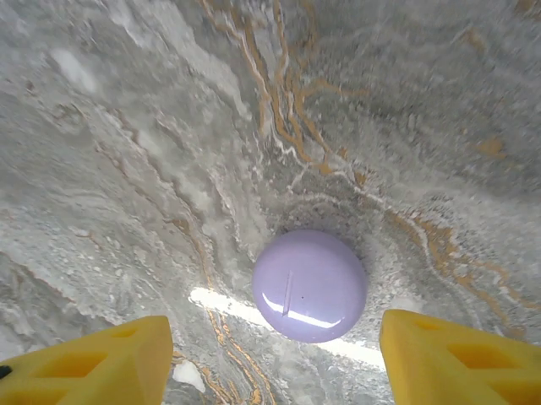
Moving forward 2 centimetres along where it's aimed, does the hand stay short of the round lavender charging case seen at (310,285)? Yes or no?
Yes.
